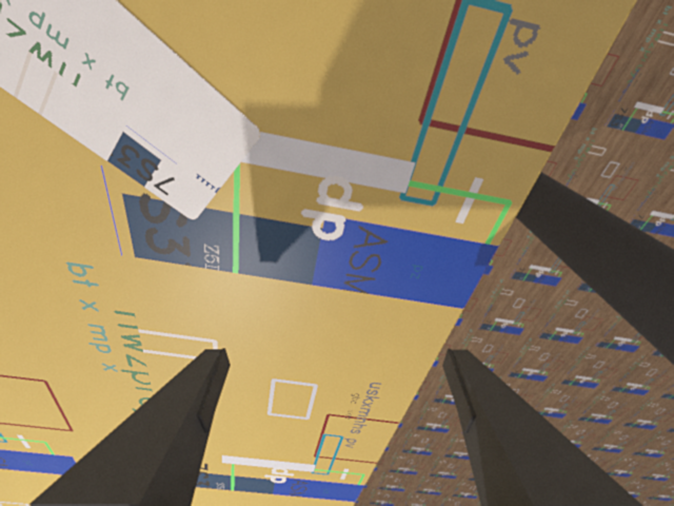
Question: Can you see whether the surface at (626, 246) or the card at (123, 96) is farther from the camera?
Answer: surface at (626, 246)

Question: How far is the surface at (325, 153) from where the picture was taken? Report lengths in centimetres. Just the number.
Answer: 12.5

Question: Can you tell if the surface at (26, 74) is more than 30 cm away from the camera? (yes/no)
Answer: No.

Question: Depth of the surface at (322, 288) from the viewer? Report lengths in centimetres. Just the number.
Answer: 16.4

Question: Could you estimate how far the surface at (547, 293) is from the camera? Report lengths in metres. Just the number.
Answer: 1.128

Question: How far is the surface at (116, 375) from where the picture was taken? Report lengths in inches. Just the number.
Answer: 8.2

